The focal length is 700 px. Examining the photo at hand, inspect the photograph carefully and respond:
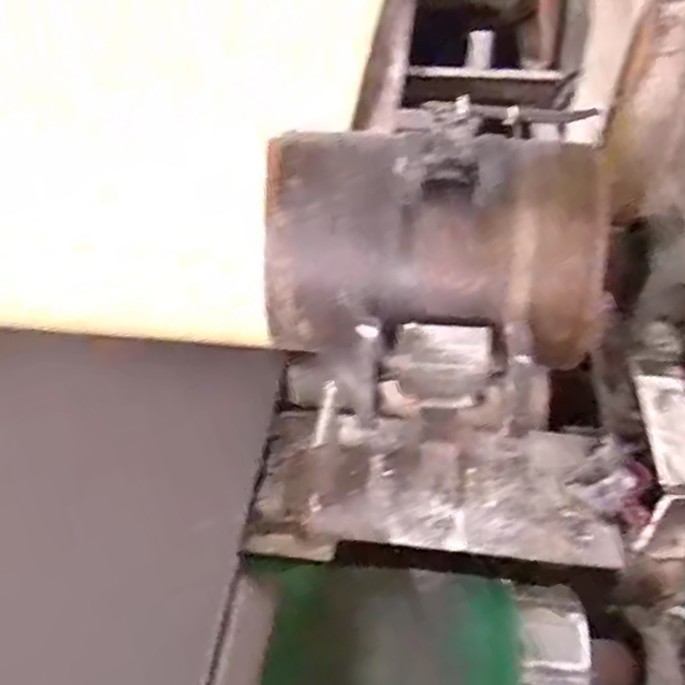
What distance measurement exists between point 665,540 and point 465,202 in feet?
1.191

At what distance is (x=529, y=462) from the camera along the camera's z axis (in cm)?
72.4

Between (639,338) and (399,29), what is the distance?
3.721 feet

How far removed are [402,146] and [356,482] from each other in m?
0.336

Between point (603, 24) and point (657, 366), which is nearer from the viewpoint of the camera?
point (657, 366)

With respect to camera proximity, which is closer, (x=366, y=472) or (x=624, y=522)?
(x=624, y=522)

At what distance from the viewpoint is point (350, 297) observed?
0.684m

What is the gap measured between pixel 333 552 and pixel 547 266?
1.105ft

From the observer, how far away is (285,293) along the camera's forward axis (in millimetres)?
695

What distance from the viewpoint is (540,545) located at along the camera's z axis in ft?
2.206

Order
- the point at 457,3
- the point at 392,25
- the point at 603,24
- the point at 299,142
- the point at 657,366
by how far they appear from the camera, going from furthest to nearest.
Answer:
the point at 457,3, the point at 392,25, the point at 603,24, the point at 657,366, the point at 299,142

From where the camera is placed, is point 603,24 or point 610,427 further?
point 603,24

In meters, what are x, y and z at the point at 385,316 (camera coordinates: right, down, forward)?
(0.042, -0.025, 0.682)

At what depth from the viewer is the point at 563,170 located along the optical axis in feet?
2.214

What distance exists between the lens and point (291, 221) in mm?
670

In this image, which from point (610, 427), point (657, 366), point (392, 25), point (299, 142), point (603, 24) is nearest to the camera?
point (299, 142)

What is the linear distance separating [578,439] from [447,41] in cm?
171.8

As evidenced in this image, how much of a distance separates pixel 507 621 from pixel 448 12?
1.950 m

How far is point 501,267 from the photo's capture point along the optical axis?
648mm

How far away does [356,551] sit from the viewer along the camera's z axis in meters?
0.675

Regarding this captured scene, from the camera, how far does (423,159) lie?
2.009 ft

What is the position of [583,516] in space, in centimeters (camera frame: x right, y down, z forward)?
(23.1, 16.7, 67.4)

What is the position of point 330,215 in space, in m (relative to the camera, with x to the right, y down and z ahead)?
(-0.012, -0.119, 0.658)
